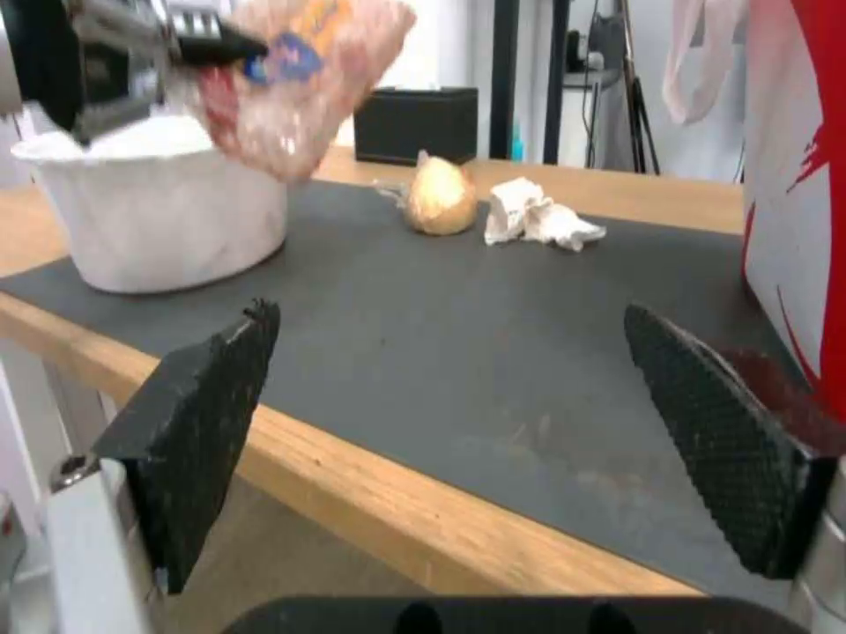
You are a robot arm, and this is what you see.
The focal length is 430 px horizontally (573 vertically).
[request] Exceeds 100 millimeters in width: the beige wrapped ball?
1: No 2: Yes
[reply] 1
[request] distance from the crumpled white napkin to the beige wrapped ball?
1: 106 millimeters 2: 55 millimeters 3: 392 millimeters 4: 203 millimeters
[reply] 1
[request] Need depth of the beige wrapped ball from the camera.
1: 457 millimeters 2: 717 millimeters
[reply] 1
[request] Where along the depth axis is the crumpled white napkin, counting from the camera?
1: 283 millimeters 2: 438 millimeters
[reply] 2
